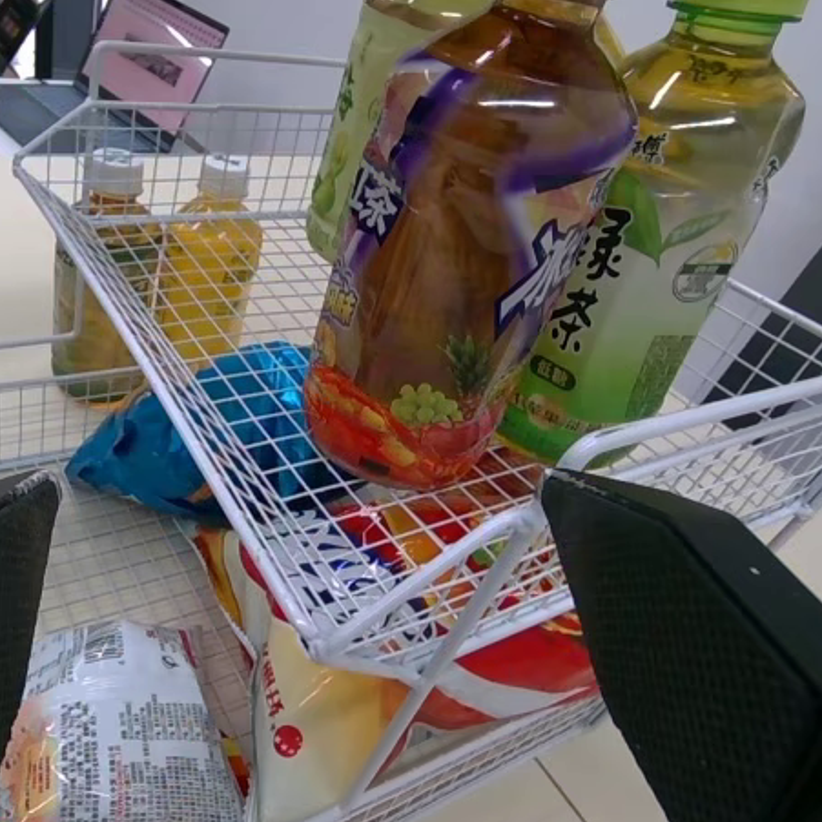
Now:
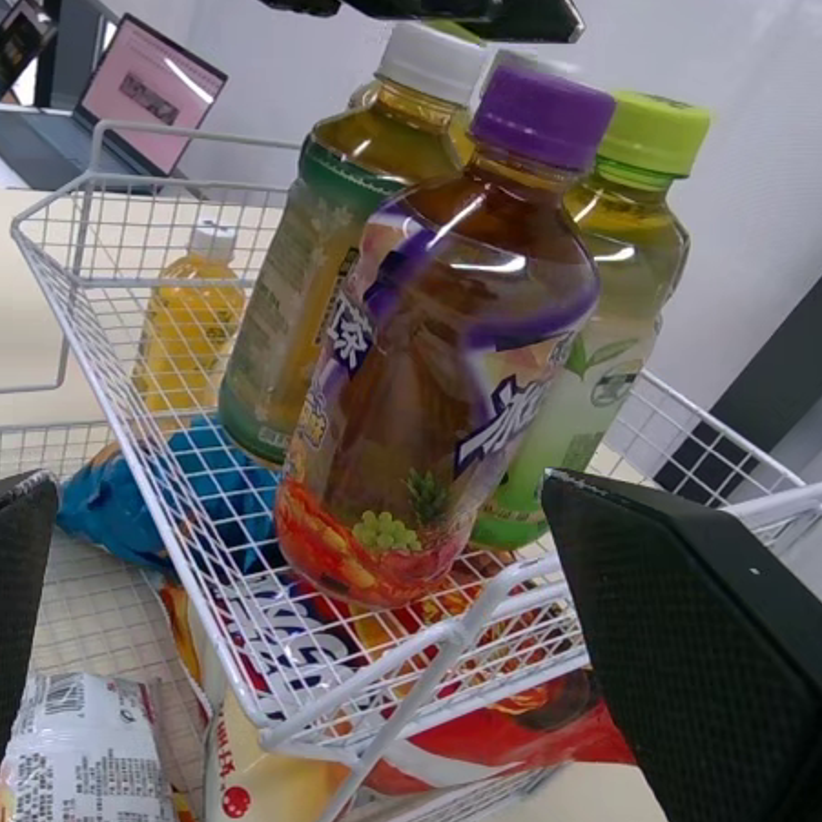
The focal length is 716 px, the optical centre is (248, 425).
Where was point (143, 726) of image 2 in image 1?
[186, 671]
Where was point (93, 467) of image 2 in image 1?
[118, 414]
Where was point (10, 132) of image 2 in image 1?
[11, 104]
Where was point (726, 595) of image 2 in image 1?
on the gripper
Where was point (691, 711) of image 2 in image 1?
on the gripper
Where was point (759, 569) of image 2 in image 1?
on the gripper
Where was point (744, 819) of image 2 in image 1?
on the gripper
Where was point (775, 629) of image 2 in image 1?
on the gripper
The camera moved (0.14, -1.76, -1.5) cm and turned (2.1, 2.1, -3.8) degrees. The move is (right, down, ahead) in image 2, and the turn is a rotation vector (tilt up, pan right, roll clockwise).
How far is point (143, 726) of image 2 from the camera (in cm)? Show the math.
In image 1: (186, 671)
Lens distortion: small
Without the rotation = (186, 671) rotated by (-2.1, -2.1, 3.8) degrees = (141, 696)
Parallax in y = 696 - 726 = -30 px
Pixels from centre = 696 - 425 = 271 px
Depth = (focal length × move down - pixels from centre × move ahead) / parallax = (716 × (-1.76) - 271 × (-1.5)) / (-30) = (-1260.16 - (-406.5)) / (-30) = -853.66 / (-30) = 28.5 cm
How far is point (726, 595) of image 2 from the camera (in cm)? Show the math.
In image 1: it moves with the camera, so can't triangulate
Depth ≈ 6.6 cm
